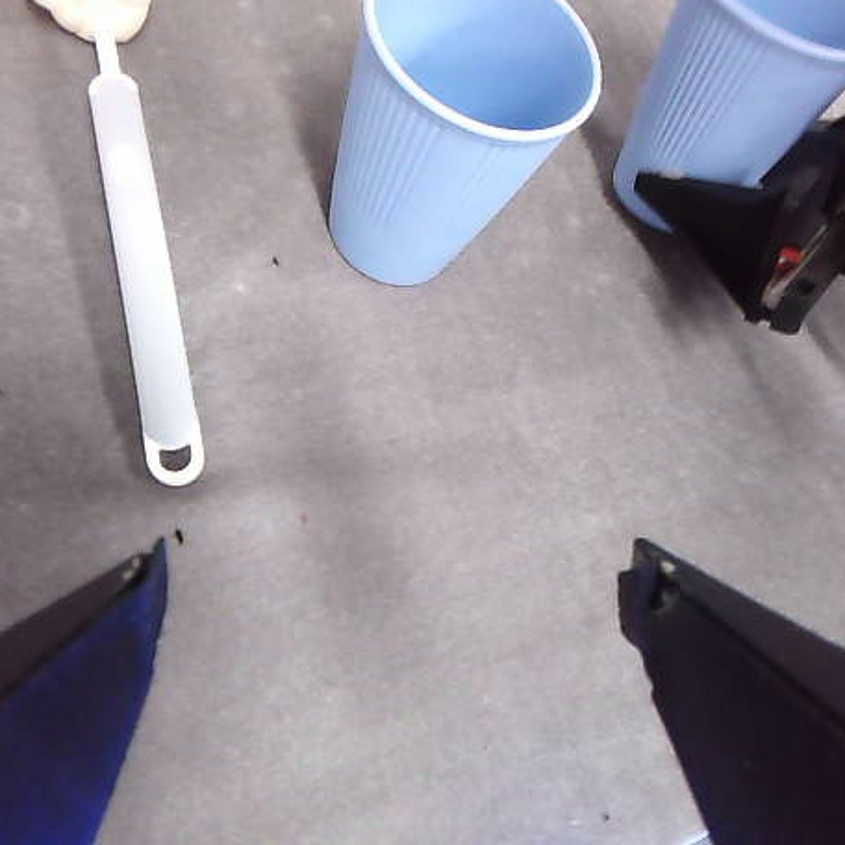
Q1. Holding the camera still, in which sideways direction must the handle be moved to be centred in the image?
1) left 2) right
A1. 2

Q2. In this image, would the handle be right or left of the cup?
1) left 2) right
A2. 1

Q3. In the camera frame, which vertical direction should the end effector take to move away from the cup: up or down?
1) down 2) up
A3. 1

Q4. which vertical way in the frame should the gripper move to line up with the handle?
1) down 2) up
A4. 2

